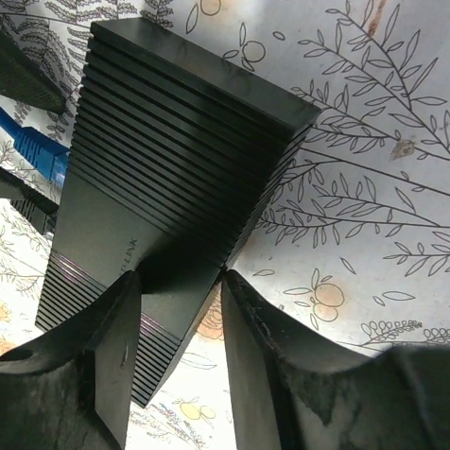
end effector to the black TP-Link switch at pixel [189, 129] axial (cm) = 1.2
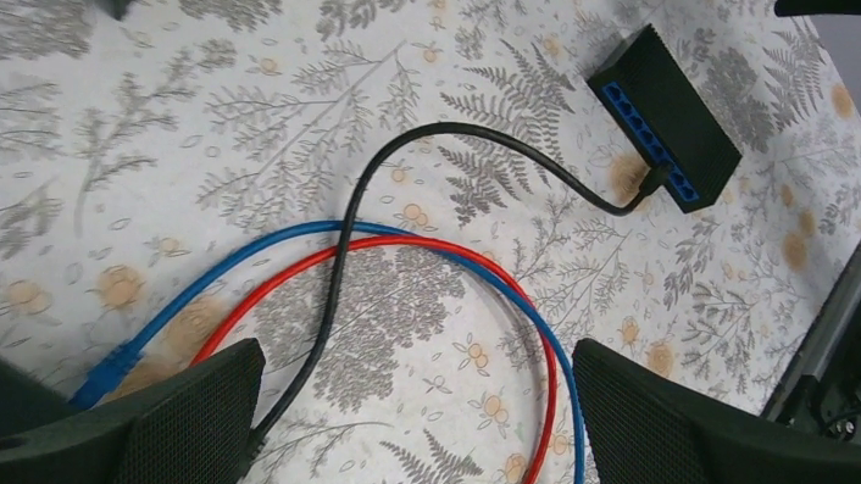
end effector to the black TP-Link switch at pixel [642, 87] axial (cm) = 28.5
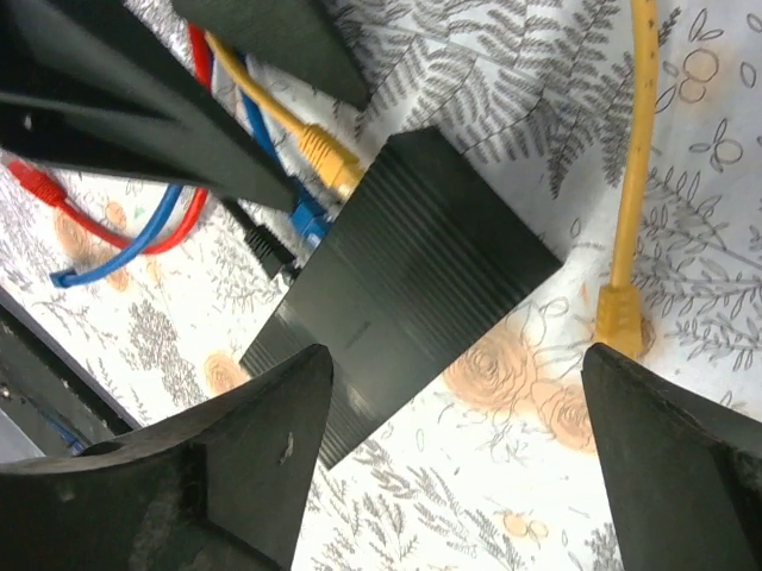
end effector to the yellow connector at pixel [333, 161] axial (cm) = 7.4
